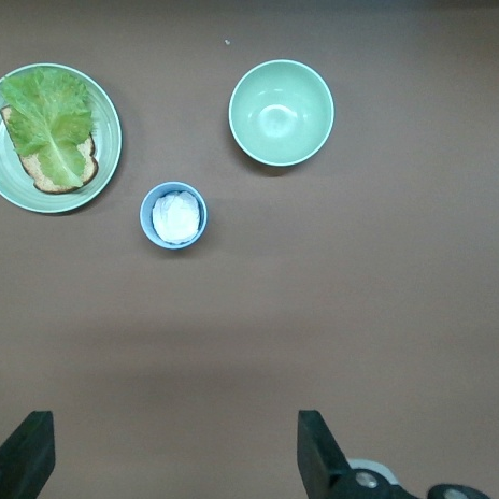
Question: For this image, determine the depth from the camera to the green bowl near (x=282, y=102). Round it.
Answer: ~0.57m

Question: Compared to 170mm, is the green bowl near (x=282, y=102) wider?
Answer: no

